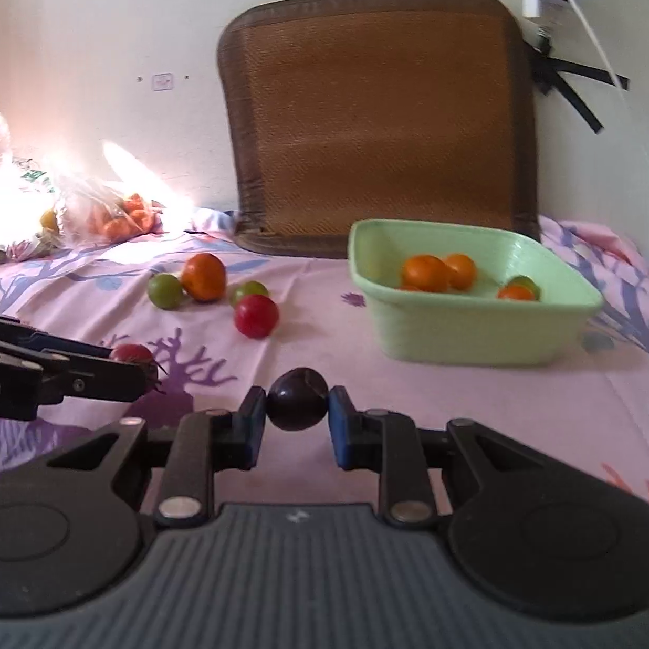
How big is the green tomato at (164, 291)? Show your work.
True size ≈ 3.0 cm
Edge pixels: (159, 274), (171, 309)
Size in the image = √((171 − 159)² + (309 − 274)²) = 37 px
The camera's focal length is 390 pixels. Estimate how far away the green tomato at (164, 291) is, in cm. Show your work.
Distance = focal length × true size ÷ size in the image = 390 × 3.0 ÷ 37 = 31.6 cm
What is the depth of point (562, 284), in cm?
25.0
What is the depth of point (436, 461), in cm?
8.5
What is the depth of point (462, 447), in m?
0.08
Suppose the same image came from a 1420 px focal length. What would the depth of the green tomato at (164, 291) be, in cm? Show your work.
Distance = focal length × true size ÷ size in the image = 1420 × 3.0 ÷ 37 = 115.1 cm
